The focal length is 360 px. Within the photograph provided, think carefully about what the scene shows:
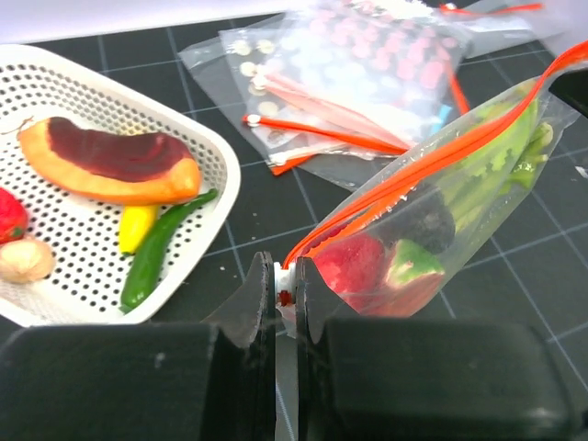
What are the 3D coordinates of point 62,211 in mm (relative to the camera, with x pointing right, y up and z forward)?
(-261, 12, 401)

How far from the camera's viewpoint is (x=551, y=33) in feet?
2.247

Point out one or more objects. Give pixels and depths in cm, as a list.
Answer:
- watermelon wedge (363, 266): 18.6 cm
- zipper (413, 171): 17.3 cm
- leafy stalk (496, 156): 20.9 cm

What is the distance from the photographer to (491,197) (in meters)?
0.230

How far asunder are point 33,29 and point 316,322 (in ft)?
2.208

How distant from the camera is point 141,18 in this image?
568mm

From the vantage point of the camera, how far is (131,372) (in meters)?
0.031

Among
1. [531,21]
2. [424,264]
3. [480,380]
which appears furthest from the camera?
[531,21]

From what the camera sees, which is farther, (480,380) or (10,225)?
(10,225)

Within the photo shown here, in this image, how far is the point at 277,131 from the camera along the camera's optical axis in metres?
0.493

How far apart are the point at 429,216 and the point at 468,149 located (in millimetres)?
42

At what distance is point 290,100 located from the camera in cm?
51.9

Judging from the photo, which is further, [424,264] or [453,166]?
[424,264]

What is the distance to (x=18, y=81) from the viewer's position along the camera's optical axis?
1.386 feet

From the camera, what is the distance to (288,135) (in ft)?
1.610

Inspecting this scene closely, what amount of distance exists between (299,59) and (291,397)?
1.565 feet

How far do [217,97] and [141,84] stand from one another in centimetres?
11.0

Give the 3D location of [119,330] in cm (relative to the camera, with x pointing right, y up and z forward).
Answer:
(-1.7, -1.0, 3.4)
